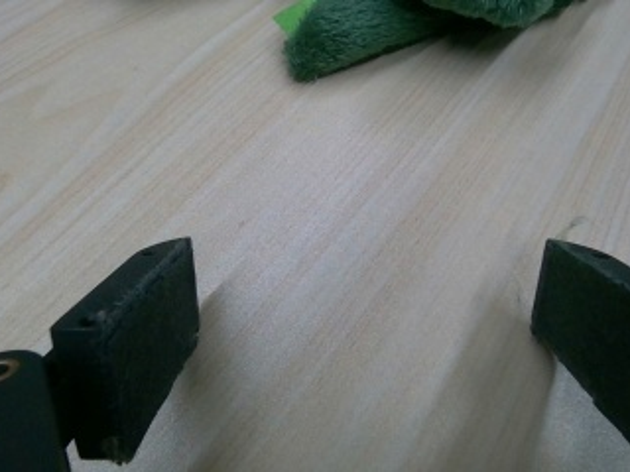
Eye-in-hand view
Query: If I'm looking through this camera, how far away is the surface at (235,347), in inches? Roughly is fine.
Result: Its depth is about 4 in.
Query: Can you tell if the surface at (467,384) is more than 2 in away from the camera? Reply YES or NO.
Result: YES.
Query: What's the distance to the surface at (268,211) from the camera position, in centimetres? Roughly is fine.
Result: Maybe 12 cm.
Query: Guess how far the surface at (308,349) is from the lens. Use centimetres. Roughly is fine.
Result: Its depth is about 10 cm.
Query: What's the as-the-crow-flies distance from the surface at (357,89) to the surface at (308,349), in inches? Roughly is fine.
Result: Roughly 3 in in a straight line.
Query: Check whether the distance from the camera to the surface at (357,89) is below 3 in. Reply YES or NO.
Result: NO.
